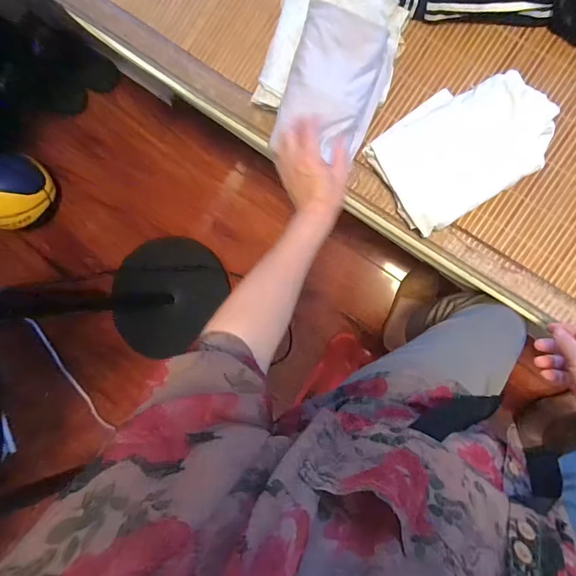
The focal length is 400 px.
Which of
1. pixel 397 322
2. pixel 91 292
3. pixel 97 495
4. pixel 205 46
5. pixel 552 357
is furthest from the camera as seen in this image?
pixel 91 292

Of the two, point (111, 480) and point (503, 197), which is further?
point (503, 197)

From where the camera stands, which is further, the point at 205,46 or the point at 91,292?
the point at 91,292

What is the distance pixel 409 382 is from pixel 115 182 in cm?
112.6

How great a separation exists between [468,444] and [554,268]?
315mm

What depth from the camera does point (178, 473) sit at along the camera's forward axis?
217 mm

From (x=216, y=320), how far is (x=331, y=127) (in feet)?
1.087

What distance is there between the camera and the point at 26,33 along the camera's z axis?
116.2 centimetres

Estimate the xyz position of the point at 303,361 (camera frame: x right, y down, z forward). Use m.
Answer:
(0.050, 0.189, 1.056)

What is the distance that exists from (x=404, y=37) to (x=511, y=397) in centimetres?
87.4

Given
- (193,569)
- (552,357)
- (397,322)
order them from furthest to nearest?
(397,322), (552,357), (193,569)

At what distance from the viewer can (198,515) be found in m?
0.193

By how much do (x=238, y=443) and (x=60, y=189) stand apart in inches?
51.40

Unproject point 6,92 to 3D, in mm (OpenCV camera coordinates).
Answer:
(-780, -557, 1178)

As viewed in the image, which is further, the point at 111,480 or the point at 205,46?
the point at 205,46

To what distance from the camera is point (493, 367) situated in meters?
0.531

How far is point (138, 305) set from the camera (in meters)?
1.109

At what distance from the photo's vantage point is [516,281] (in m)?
0.544

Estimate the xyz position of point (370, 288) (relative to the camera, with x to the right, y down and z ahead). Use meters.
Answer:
(0.244, -0.003, 1.113)

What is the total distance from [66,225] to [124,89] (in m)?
0.455

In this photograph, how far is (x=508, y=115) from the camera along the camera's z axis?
0.499 meters

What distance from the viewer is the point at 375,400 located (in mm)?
472

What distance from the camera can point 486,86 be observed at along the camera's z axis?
0.502m
